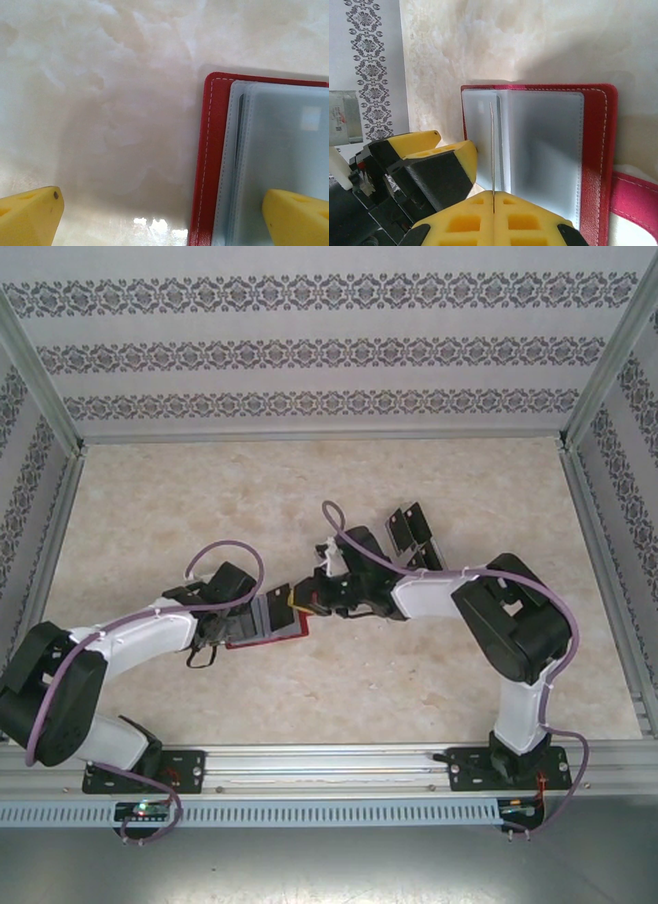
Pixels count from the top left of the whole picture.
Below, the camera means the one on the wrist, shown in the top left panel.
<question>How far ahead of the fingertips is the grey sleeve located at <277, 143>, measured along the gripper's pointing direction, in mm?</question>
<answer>Approx. 10 mm</answer>
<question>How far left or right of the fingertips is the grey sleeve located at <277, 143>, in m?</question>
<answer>Right by 0.052 m</answer>
